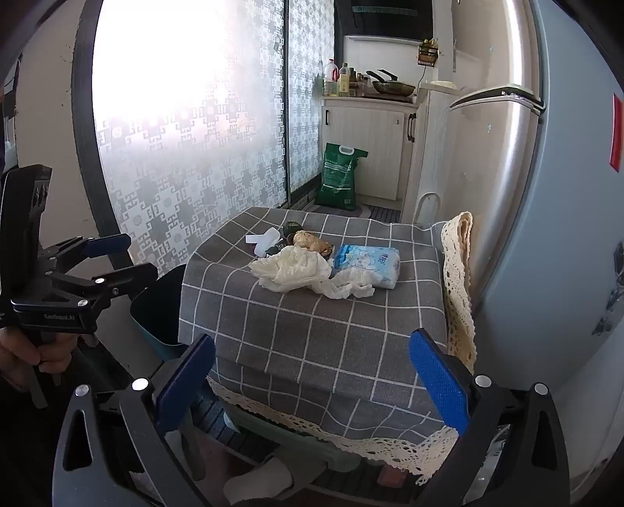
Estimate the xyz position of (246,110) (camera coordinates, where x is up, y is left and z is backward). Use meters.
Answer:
(0.574, 0.247, -0.744)

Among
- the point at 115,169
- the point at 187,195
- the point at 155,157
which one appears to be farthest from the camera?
the point at 187,195

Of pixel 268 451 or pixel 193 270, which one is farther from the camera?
pixel 268 451

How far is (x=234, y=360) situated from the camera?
21.1 centimetres

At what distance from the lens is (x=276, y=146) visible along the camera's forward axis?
1.02m

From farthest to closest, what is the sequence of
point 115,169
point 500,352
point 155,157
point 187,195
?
point 187,195, point 155,157, point 115,169, point 500,352

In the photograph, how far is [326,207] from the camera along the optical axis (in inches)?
59.70

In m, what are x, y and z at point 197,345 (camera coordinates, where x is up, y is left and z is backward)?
(-0.036, 0.050, -0.092)

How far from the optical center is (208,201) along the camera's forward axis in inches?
28.38

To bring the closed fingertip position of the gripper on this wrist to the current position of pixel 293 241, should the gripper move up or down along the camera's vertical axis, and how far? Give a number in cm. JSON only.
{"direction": "up", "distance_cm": 6.3}

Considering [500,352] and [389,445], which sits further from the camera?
[500,352]

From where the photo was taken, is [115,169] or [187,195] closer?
[115,169]

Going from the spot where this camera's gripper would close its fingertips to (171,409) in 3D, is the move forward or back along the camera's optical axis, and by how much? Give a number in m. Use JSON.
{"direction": "back", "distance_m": 0.066}

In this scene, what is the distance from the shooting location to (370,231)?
1.060ft

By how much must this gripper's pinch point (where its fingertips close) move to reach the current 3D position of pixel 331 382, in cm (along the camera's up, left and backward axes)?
(-6.2, -1.5, -5.2)

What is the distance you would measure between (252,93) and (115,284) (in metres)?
0.91

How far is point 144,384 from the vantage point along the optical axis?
2.50 inches

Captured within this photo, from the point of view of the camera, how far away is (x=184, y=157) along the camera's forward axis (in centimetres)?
56.9

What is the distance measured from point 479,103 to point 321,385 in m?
0.36

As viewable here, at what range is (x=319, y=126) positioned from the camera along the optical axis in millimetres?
1452

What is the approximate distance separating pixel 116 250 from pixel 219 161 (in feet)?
2.05

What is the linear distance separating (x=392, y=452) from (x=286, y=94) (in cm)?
127.2

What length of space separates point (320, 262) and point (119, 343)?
568 millimetres

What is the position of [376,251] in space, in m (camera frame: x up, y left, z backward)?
(0.014, -0.075, -0.270)

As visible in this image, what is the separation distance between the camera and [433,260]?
0.878 ft

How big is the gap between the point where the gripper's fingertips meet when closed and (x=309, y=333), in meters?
0.07

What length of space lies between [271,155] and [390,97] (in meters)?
0.85
